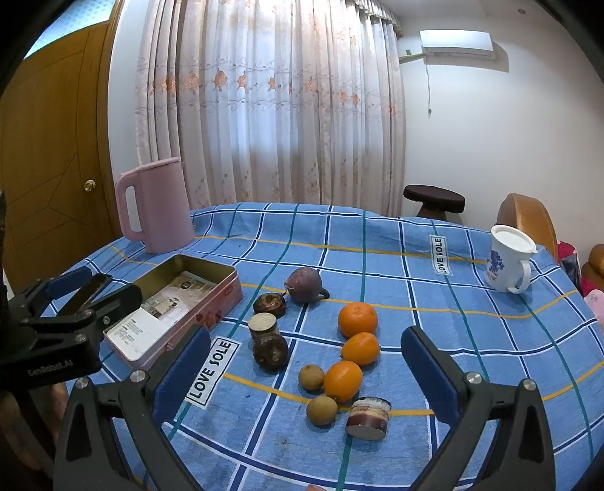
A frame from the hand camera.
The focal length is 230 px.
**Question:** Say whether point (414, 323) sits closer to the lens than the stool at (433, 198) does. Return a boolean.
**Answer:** True

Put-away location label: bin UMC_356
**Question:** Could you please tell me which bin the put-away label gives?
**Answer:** The label gives bin UMC_356.

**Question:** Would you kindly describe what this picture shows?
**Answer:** A gripper with two dark jaws reaches over a blue checked cloth holding fruit, a pink pitcher, an open tin and a white mug, with a curtained window and a wooden door behind.

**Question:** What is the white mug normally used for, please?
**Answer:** Drinking hot beverages

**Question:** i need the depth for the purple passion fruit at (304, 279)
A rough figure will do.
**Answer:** 30 cm

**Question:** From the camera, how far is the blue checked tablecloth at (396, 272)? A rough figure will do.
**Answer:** 38 cm

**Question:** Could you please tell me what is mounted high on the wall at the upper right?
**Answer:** A white air conditioner

